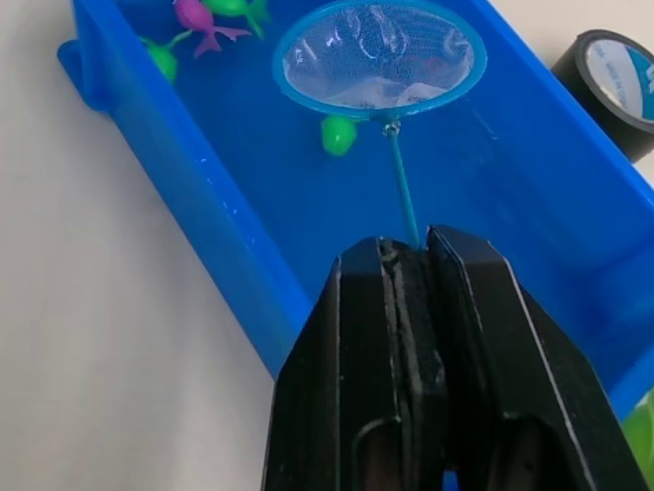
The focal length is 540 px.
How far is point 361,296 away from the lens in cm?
6.7

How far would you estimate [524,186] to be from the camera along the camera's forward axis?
0.926 ft

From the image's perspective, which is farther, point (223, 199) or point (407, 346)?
point (223, 199)

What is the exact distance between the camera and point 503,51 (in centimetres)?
25.9

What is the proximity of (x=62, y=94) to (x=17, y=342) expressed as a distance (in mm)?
115

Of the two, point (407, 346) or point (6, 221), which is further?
point (6, 221)

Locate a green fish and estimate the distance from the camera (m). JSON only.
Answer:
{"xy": [336, 134], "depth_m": 0.250}

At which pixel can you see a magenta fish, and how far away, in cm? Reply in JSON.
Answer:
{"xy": [197, 17], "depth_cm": 26.0}

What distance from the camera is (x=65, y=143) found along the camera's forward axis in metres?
0.243

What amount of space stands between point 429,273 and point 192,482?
6.13 inches

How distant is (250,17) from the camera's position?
0.916 ft

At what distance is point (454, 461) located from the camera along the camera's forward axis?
64 millimetres

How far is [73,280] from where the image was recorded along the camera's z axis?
0.218 meters

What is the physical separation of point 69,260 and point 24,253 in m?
0.016

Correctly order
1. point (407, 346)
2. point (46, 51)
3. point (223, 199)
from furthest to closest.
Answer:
point (46, 51)
point (223, 199)
point (407, 346)

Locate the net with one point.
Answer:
(380, 56)

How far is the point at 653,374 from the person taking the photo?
0.204 metres

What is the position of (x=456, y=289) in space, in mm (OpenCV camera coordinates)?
(17, 6, 68)

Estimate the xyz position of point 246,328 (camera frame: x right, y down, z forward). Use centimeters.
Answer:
(-3.2, 3.3, 22.3)

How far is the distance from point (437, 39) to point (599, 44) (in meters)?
0.200
